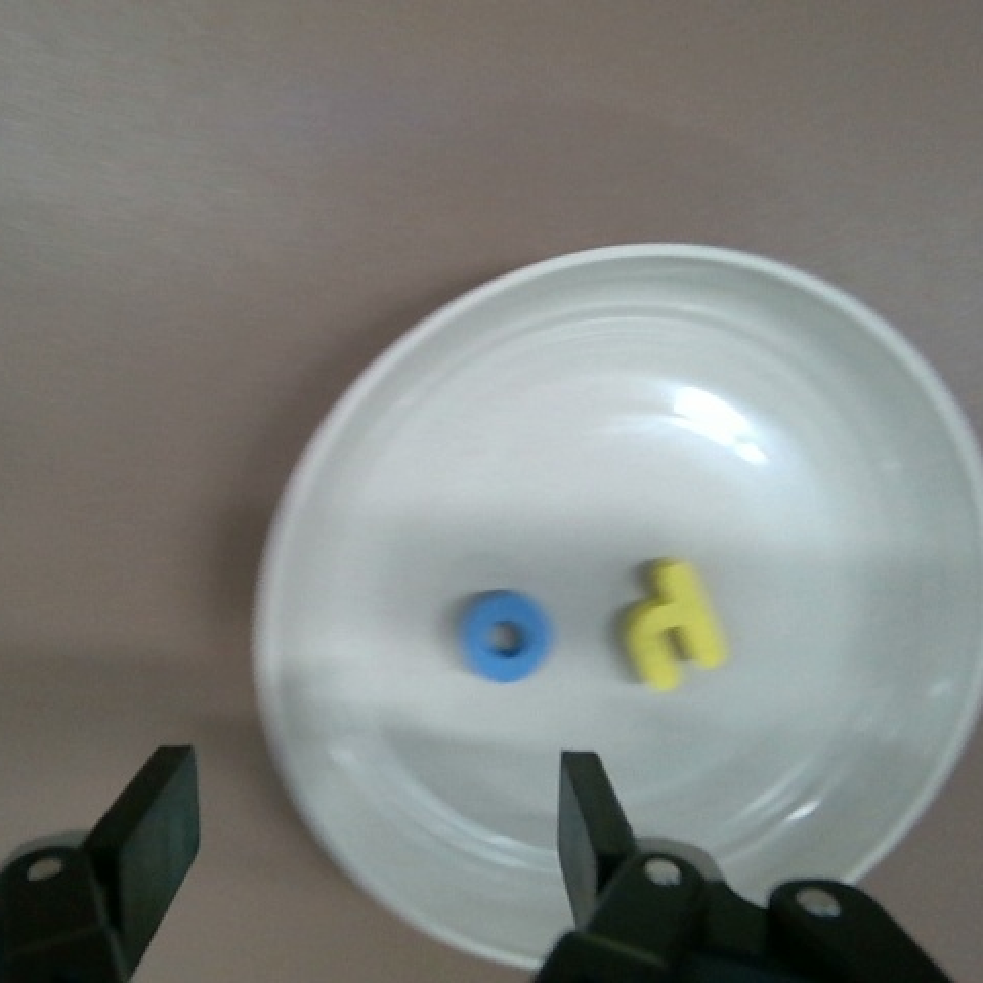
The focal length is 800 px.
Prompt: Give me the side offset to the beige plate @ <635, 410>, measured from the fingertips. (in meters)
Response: 0.066 meters to the right

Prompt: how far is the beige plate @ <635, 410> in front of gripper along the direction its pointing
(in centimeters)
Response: 6.1 centimeters

